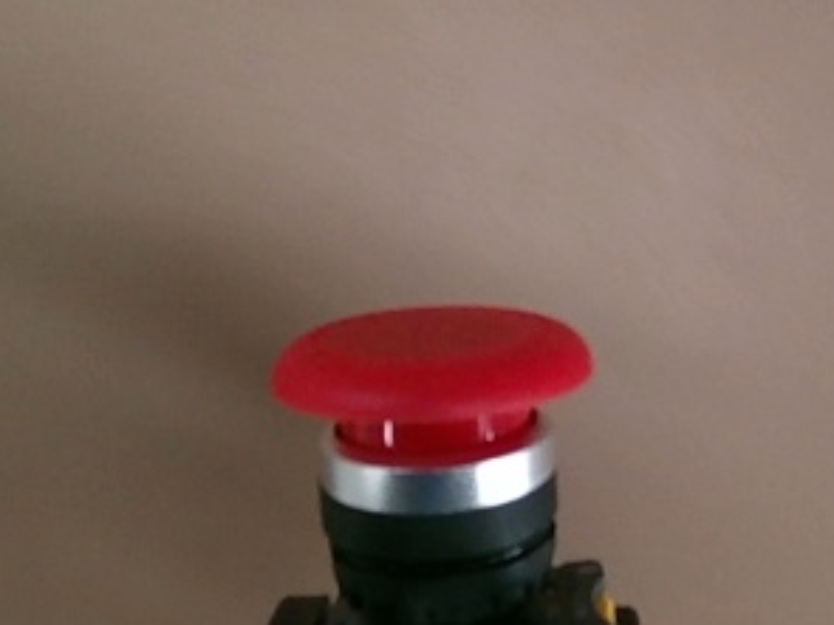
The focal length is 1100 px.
What's the real length of the red cap seen at column 422, row 386, longest dimension?
Answer: 3.6 cm
Looking at this photo, what's the depth of the red cap seen at column 422, row 386?
Answer: 12.5 cm
